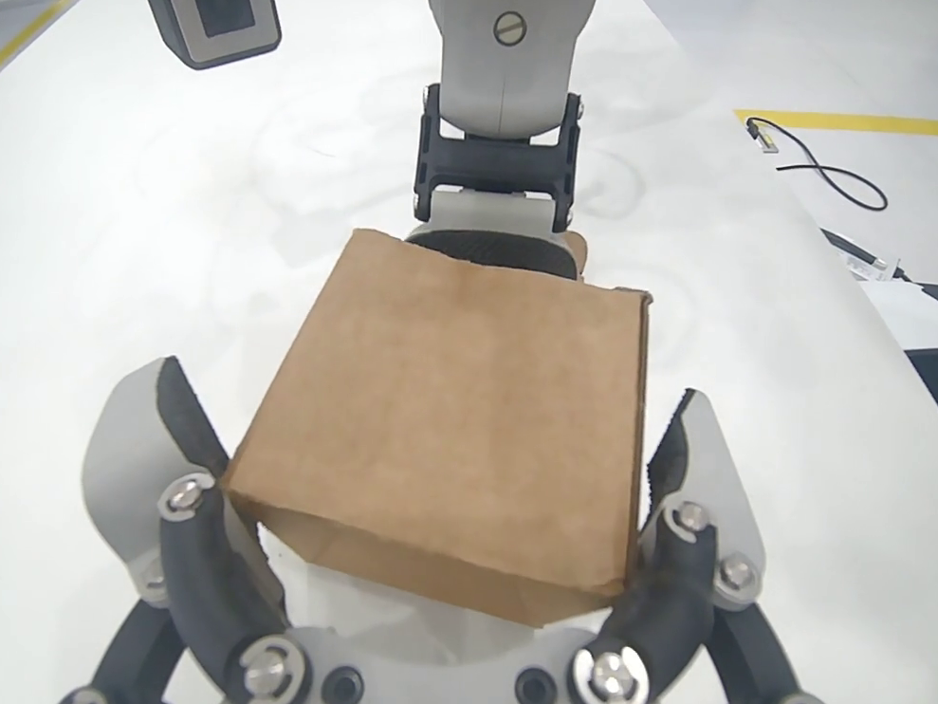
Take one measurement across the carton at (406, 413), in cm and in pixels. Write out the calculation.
Physical span ≈ 8.4 cm
Endpoints: (273, 380), (640, 472)
Span in pixels = sqrt((640 - 273)^2 + (472 - 380)^2) = 378 px
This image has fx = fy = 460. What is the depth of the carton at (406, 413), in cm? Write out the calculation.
Depth = focal length * physical span / span in pixels = 460 * 8.4 / 378 = 10.2 cm
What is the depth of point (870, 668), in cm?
13.9
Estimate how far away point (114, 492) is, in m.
0.084
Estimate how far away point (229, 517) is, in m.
0.084
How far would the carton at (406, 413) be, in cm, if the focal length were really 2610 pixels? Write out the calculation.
Depth = focal length * physical span / span in pixels = 2610 * 8.4 / 378 = 58.0 cm
